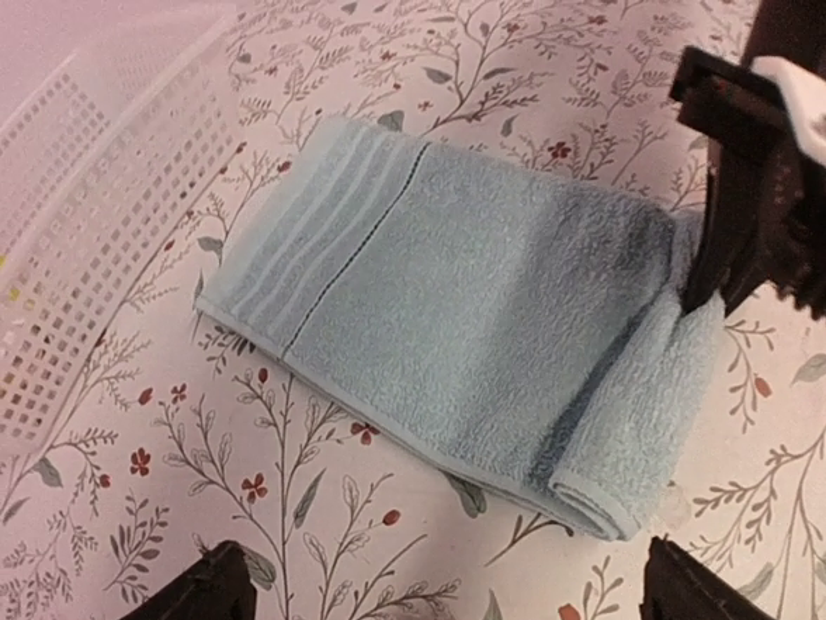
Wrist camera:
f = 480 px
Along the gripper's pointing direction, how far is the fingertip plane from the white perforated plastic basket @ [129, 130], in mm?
About 170 millimeters
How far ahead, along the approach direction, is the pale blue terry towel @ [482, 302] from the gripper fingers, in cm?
About 14.0 centimeters
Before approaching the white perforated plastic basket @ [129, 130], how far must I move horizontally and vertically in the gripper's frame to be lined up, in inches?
Left: 6.8 inches and up: 3.8 inches
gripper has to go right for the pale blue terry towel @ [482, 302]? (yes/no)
Yes
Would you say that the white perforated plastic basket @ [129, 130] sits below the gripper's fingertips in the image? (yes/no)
No
